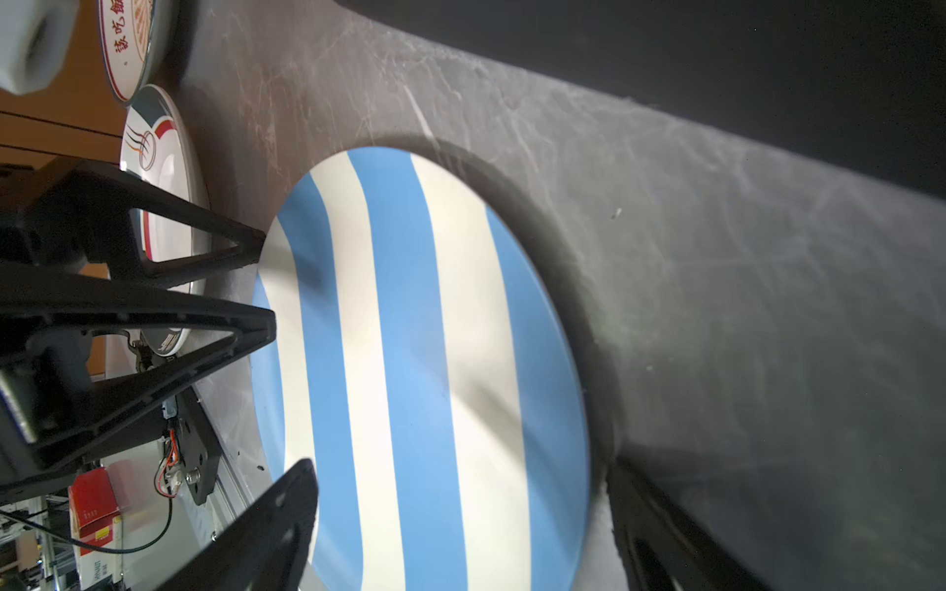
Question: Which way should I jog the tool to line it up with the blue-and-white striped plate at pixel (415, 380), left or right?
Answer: Pretty sure it's left.

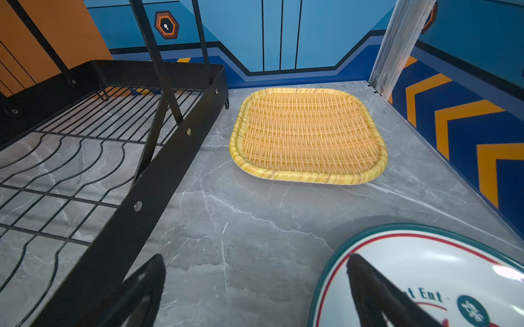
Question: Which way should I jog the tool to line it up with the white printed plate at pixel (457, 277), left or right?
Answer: Pretty sure it's right.

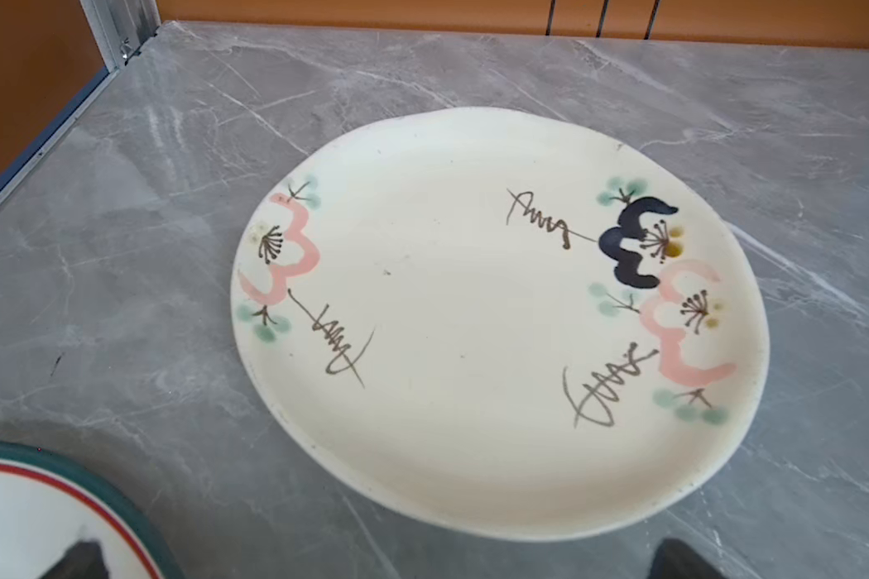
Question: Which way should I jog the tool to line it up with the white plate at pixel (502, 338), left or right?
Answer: Pretty sure it's right.

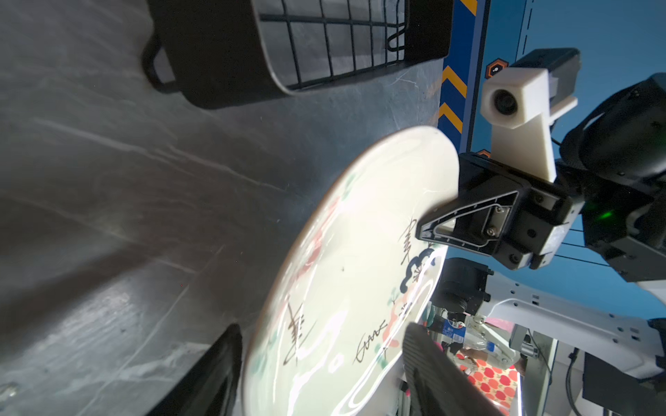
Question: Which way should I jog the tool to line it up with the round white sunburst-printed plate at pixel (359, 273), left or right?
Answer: Pretty sure it's right.

